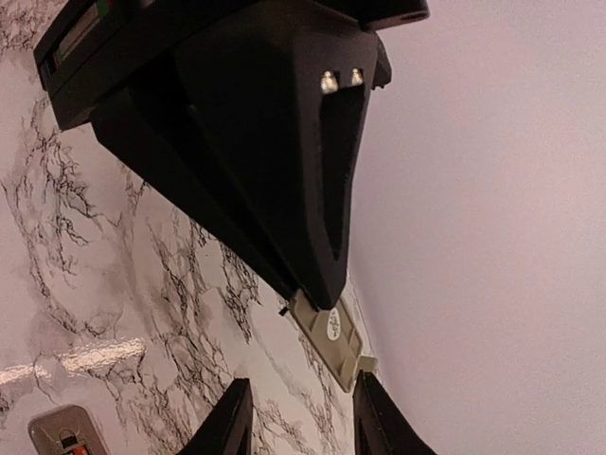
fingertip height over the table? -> 204 mm
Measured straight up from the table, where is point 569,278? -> 408 mm
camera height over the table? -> 267 mm
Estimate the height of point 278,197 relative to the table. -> 235 mm
